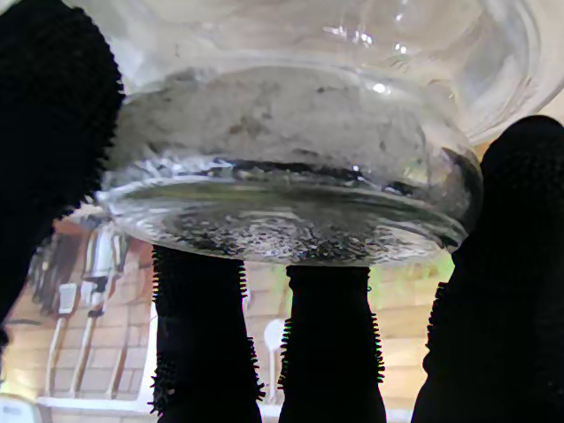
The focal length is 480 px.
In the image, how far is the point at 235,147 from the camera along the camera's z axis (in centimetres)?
7.4

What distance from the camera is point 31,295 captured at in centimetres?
78.3

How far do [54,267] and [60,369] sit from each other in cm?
15.7

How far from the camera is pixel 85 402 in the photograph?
64.4 centimetres

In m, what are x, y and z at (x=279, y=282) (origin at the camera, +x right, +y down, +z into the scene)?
(-0.001, 0.078, 0.529)

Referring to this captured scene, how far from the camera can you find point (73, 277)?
2.421ft

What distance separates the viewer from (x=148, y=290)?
642 mm

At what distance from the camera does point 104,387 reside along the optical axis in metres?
0.634

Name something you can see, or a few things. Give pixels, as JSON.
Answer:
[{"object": "clear glass lid", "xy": [294, 136]}]

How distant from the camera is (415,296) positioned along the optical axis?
43.6 centimetres

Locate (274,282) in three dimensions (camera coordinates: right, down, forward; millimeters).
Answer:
(-7, 79, 533)

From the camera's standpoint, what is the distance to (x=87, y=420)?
632 mm
